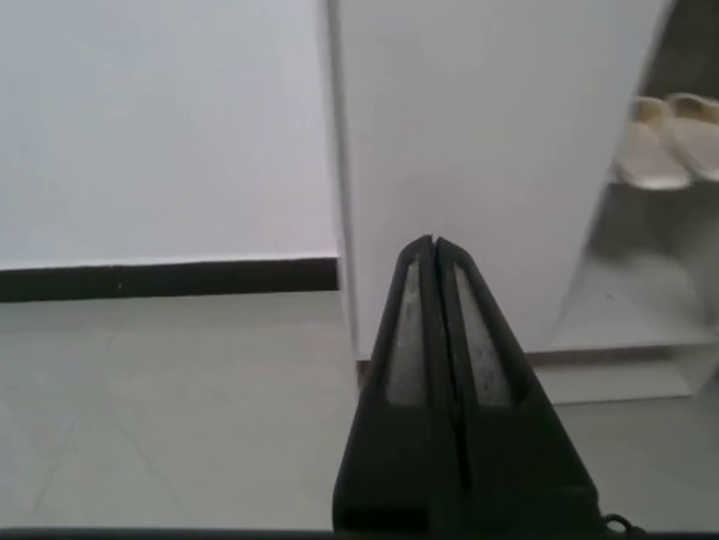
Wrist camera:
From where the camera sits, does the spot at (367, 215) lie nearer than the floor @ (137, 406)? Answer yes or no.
Yes

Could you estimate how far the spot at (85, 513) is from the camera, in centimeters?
Somewhere near 55.6 cm.

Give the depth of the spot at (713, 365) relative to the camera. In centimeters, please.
Roughly 58.3 cm from the viewpoint.

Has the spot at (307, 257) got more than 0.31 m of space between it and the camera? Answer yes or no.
Yes

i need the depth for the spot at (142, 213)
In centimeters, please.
Estimated at 67.4 cm.

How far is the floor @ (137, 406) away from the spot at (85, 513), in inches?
Looks like 5.0 in.

